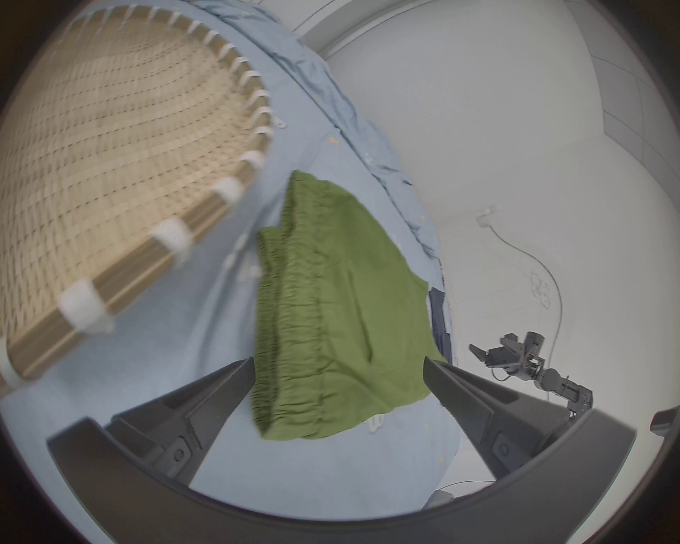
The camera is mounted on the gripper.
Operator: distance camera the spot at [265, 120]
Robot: 0.08 m
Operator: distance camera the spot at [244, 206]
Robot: 0.14 m
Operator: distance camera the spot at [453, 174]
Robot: 1.41 m
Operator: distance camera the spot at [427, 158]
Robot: 1.35 m
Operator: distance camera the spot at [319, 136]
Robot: 0.32 m
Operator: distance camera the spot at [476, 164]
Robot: 1.27 m
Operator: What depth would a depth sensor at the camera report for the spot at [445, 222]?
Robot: 1.36 m
